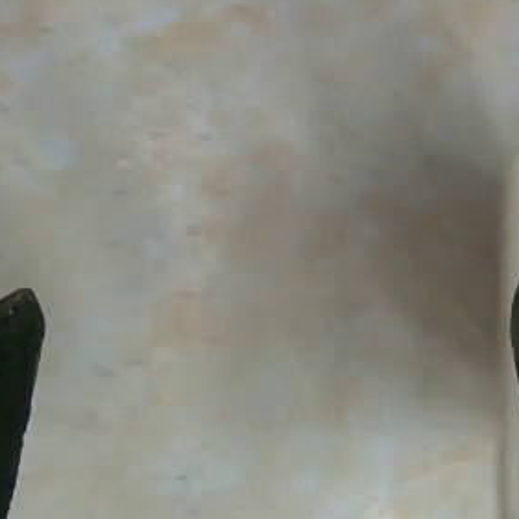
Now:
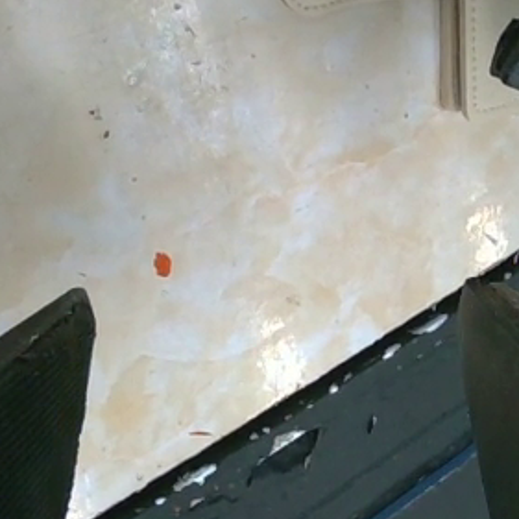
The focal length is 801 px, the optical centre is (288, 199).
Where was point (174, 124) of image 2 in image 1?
out of view
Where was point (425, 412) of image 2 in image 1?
out of view
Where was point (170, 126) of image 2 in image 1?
out of view
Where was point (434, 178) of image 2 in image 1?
out of view
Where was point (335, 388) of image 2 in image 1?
out of view
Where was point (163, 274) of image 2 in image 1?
out of view
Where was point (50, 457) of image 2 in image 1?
on the gripper
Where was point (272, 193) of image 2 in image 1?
out of view
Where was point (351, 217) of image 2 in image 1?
out of view
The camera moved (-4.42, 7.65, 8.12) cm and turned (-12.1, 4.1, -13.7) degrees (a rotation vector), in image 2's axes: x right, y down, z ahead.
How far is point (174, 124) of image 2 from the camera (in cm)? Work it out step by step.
Match in image 1: out of view, so can't triangulate
Depth by eye ~ 20.3 cm
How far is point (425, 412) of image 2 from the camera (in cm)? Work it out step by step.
Match in image 1: out of view, so can't triangulate
Depth by eye ~ 28.3 cm
